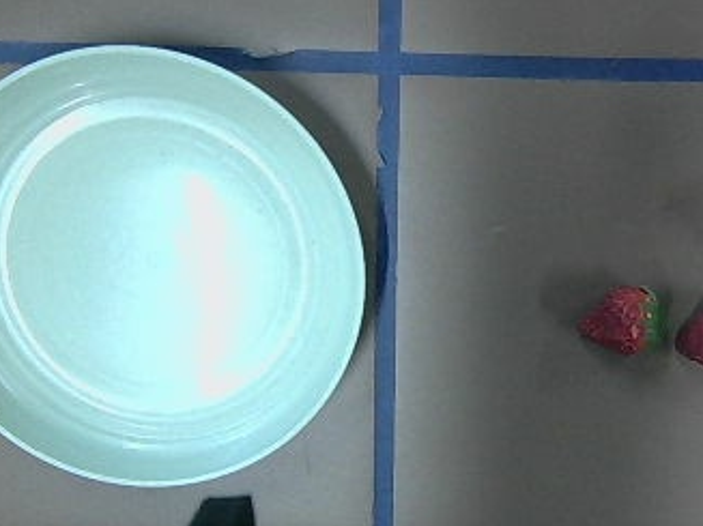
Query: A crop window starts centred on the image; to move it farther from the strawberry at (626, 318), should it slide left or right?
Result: Left
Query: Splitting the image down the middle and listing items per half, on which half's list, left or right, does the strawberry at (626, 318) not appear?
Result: Left
